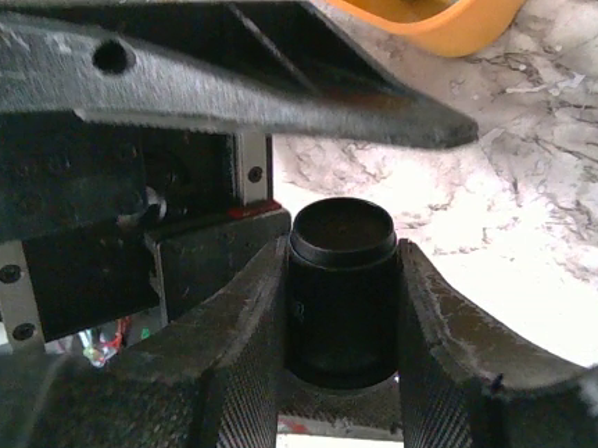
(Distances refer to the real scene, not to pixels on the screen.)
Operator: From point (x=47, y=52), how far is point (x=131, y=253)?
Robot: A straight line from point (x=47, y=52) to point (x=131, y=253) would be 0.072 meters long.
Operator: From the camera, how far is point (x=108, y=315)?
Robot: Point (x=108, y=315) sits 0.177 meters from the camera.
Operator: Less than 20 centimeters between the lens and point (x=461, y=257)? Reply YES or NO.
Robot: NO
